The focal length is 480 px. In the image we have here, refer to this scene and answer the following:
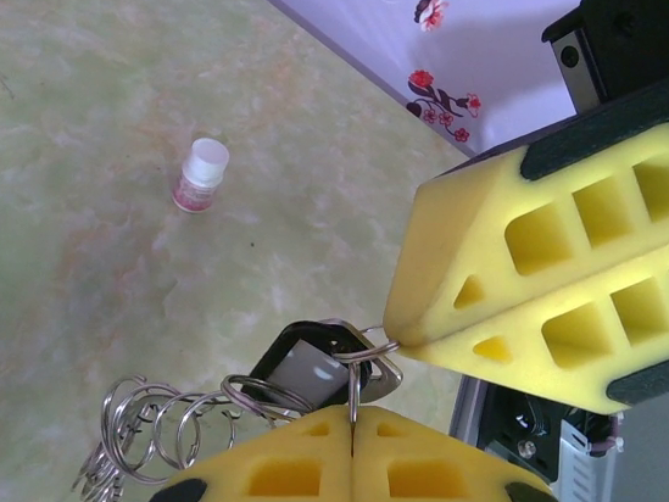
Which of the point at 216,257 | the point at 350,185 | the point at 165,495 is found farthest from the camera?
the point at 350,185

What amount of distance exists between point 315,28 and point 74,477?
1.973 ft

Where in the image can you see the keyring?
(140,438)

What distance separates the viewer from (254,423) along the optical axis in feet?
0.926

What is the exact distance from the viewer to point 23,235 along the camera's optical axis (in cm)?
28.4

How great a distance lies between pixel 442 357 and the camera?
8.3cm

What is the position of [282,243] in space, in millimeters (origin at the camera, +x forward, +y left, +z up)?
(378, 41, 6)

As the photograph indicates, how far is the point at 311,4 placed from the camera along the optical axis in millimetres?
643

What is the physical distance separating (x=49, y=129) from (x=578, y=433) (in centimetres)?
48.7

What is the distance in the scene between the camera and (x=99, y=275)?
11.47 inches

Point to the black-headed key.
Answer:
(308,369)

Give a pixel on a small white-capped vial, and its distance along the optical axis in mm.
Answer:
(199, 176), 326 mm

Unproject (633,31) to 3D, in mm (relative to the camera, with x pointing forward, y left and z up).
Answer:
(107, -69, 51)

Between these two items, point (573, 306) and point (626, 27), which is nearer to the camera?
point (573, 306)

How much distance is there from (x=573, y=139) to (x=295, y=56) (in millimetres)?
529

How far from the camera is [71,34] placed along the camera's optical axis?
401 millimetres

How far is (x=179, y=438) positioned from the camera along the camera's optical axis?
0.251 m

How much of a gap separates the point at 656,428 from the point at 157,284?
500 mm

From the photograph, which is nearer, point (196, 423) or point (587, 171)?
point (587, 171)

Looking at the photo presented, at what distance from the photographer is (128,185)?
1.116 ft
